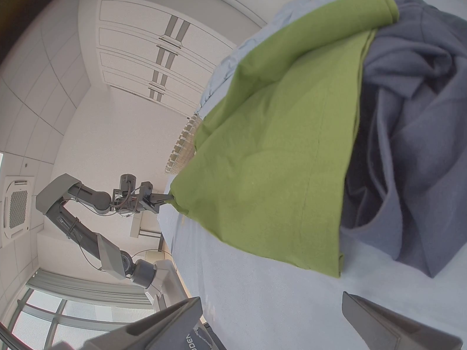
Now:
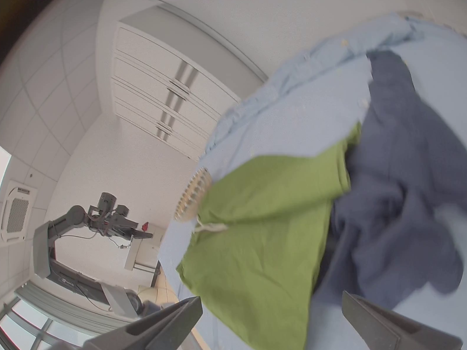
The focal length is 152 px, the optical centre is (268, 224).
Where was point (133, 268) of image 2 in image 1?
[138, 235]
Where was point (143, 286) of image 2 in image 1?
[150, 251]
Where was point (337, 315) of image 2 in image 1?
[362, 259]
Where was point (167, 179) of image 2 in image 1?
[164, 142]
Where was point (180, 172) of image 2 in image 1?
[177, 132]
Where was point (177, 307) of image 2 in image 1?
on the gripper
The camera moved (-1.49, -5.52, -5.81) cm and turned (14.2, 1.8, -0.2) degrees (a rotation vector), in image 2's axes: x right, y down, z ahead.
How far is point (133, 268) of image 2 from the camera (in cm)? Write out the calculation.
Match in image 1: (138, 235)
Lens distortion: too large to triangulate
Depth: about 236.6 cm
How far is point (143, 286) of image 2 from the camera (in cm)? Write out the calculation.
Match in image 1: (150, 251)
Lens distortion: too large to triangulate
Depth: about 254.4 cm
